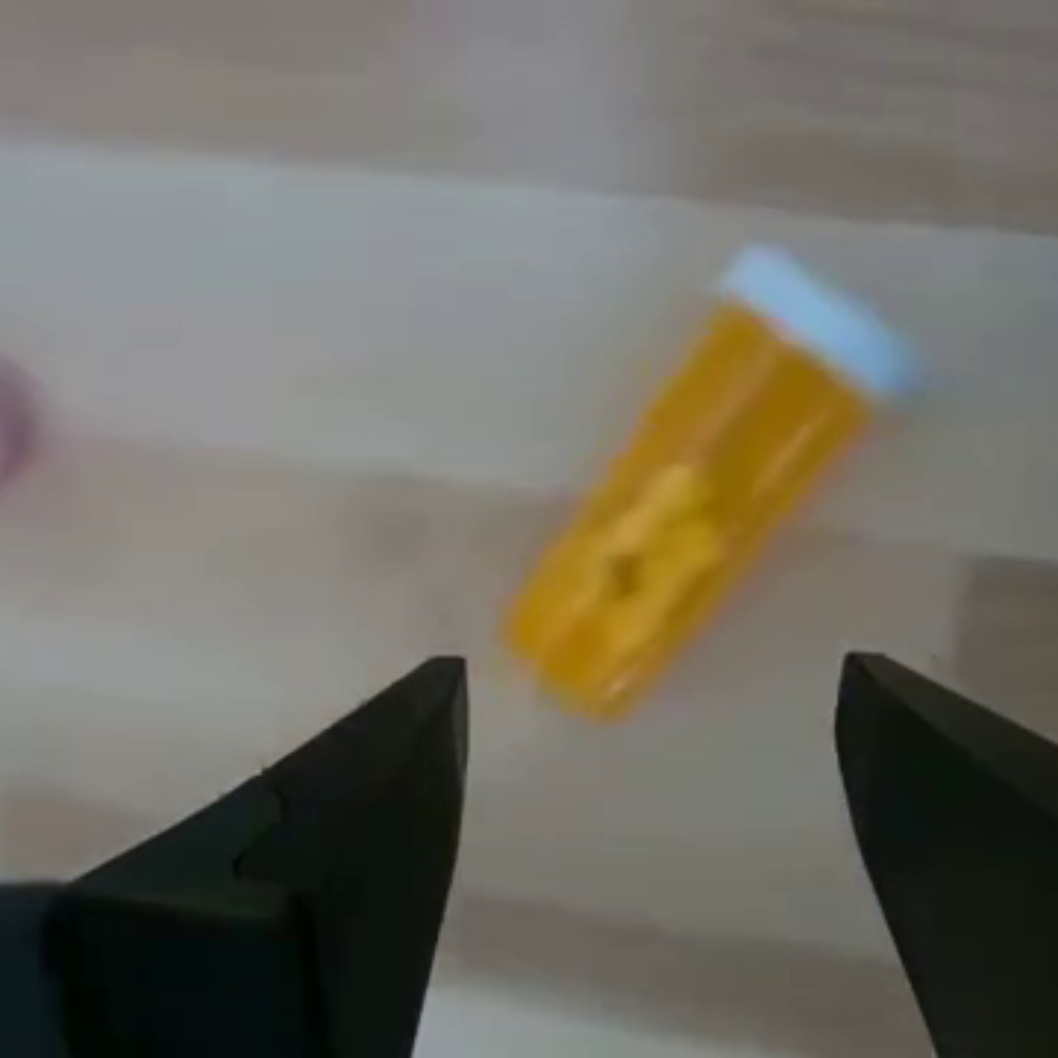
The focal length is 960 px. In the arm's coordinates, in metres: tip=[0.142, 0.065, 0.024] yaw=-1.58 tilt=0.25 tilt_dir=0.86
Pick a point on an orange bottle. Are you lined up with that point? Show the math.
Orange bottle: pixel (700, 483)
Where the gripper would land: (684, 619)
Gap right in the picture ≈ 0.002 m
Gap up in the picture ≈ 0.020 m
Picture right, in the arm's axes = (cos(yaw), sin(yaw)) = (cos(-1.58), sin(-1.58)) = (-0.009, -1.000)
Picture up, in the arm's axes = (-sin(yaw), cos(yaw)) = (1.000, -0.009)
Move = gap right * picture right + gap up * picture up = 0.002 * (-0.009, -1.000) + 0.020 * (1.000, -0.009) = (0.020, -0.002) m
Target = tip + move = (0.142, 0.065) + (0.020, -0.002) = (0.162, 0.063) m
Length of the move = sqrt(0.020^2 + (-0.002)^2) = 0.02010 m
Lined up (within 0.02 m)? 0.02010 >= 0.02, so no
